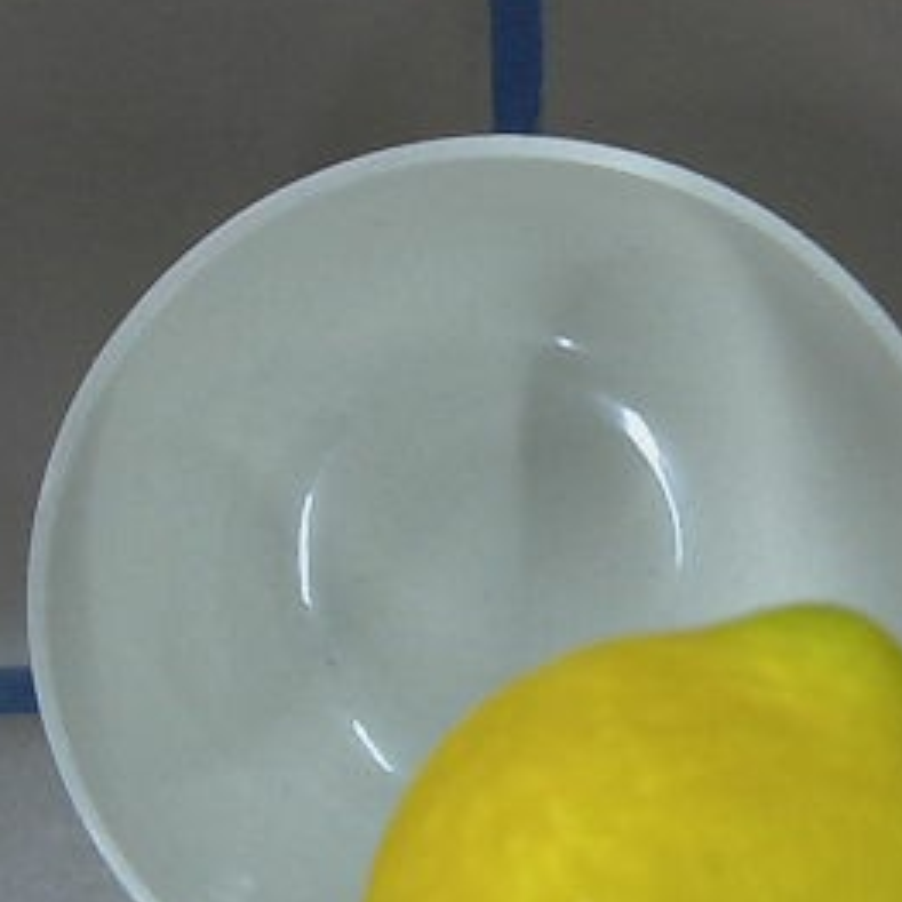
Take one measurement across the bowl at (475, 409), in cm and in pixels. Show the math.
Physical span ≈ 14.8 cm
Opposite edges: (50, 741), (892, 324)
Span in pixels = √((892 − 50)² + (741 − 324)²) = 940 px
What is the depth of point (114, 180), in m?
0.31
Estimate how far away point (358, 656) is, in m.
0.32
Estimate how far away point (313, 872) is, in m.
0.29
